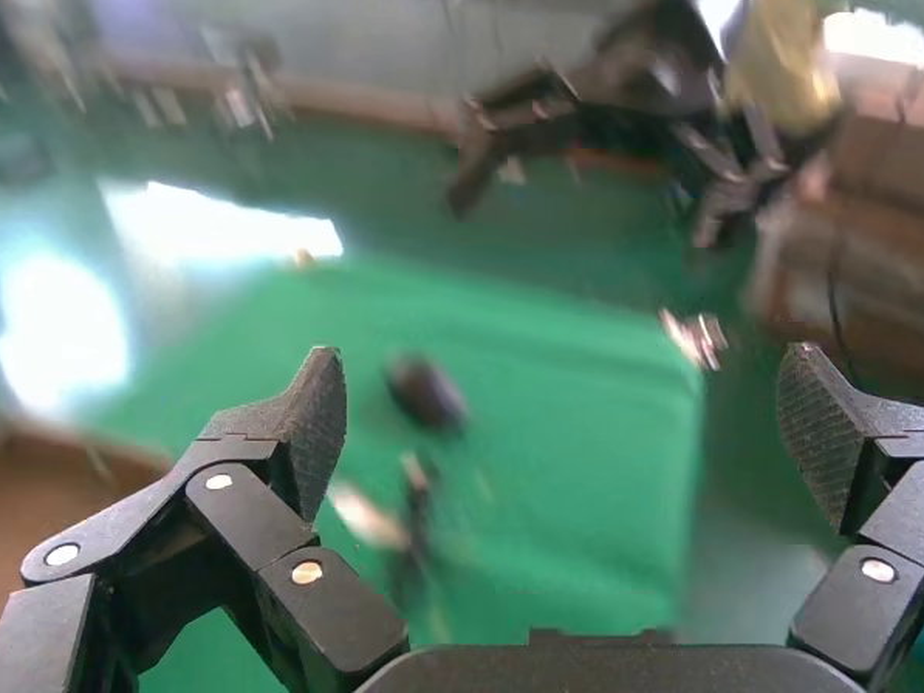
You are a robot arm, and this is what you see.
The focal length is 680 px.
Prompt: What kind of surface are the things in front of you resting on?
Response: A green mat or cloth

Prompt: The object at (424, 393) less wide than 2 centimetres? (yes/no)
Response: no

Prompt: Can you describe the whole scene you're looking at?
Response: Your open black gripper is at the bottom of the view, over a bright green area with a dark oval object and some blurred light and dark items on it. Beyond it is a darker green surface with bright white glare on the left, and another dark mechanical arm or gripper is at the top right. Much of the picture is blurred, with brownish shapes along the right side.

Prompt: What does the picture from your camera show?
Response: It shows a blurry view past two black gripper fingers of a green surface with a dark oval object and a few other small items on it.

